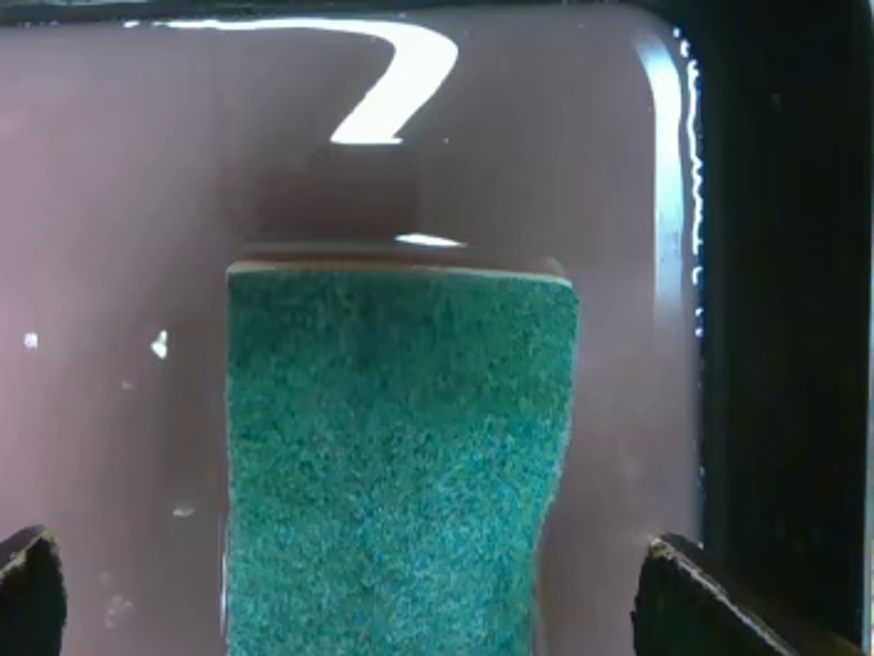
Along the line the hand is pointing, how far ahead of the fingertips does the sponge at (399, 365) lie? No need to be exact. About 4 cm.
